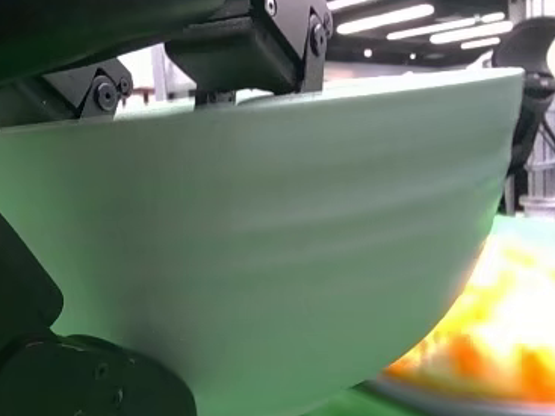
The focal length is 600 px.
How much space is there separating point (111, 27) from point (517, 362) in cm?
25.9

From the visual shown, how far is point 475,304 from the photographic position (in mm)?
304

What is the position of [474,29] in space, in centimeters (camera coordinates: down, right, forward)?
(-176.9, 194.1, 588.1)

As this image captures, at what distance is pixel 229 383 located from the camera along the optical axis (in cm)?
11.3

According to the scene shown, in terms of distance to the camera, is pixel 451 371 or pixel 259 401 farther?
pixel 451 371

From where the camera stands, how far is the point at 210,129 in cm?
9.5

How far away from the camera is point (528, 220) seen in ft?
2.63

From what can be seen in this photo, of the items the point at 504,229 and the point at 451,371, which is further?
the point at 504,229

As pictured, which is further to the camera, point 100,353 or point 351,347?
point 351,347

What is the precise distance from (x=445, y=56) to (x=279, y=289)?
20.523 ft

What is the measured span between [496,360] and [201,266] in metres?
0.21

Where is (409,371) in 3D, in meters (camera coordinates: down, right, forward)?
(0.074, 0.060, 0.279)

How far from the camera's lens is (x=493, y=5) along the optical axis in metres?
5.83

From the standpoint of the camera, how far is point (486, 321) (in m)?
0.29

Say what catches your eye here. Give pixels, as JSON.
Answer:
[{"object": "bowl", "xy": [247, 221]}]

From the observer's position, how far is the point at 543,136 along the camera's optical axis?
259.5 cm

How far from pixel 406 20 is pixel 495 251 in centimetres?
596.1

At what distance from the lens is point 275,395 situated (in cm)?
12.1
